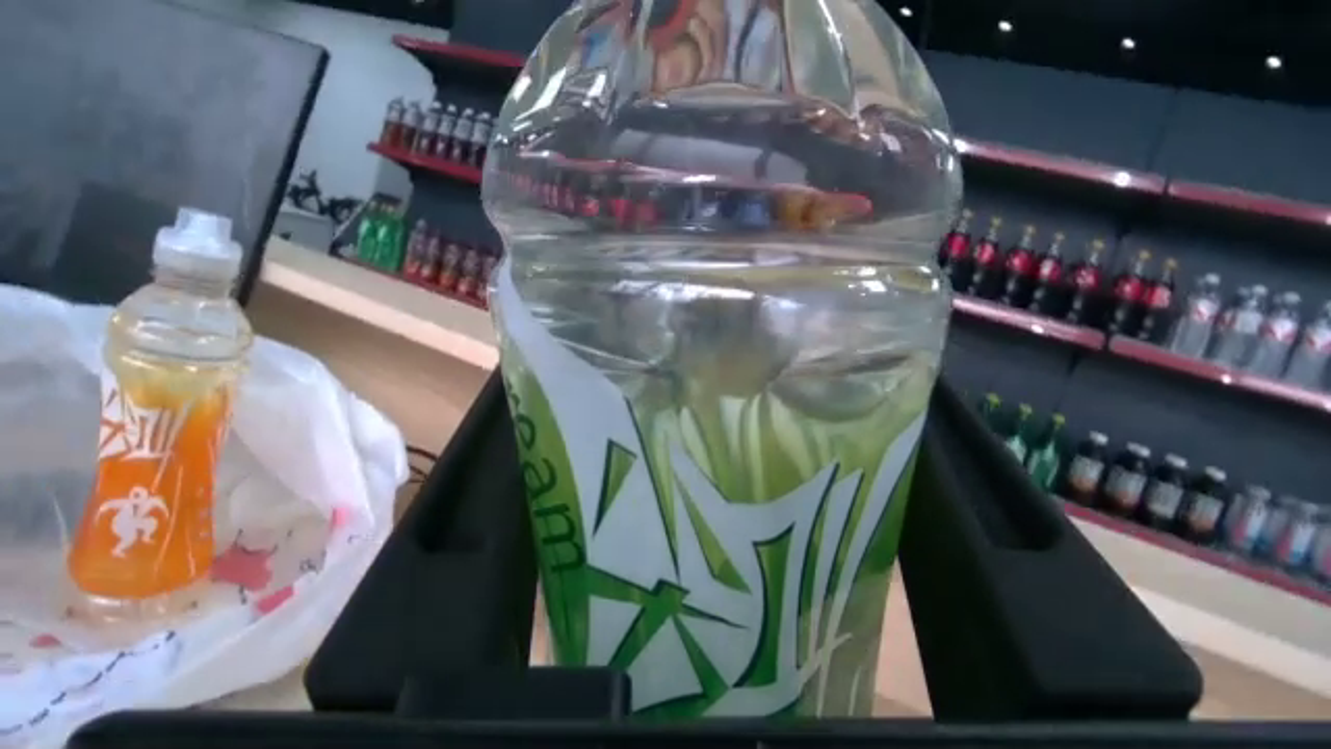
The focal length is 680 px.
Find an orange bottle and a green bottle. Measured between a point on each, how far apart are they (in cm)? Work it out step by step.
Orange bottle: pixel (146, 448), depth ≈ 35.8 cm
Green bottle: pixel (718, 417), depth ≈ 8.2 cm
Difference across the image ≈ 28.6 cm
Depth difference = 35.8 - 8.2 = 27.6 cm
Distance = √(difference across the image² + depth difference²) = √(28.6² + 27.6²) = 39.7 cm
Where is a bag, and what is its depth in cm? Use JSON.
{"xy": [312, 541], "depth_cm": 45.6}
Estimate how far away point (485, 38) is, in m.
2.161
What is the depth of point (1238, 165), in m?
1.655
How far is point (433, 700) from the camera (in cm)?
5.9
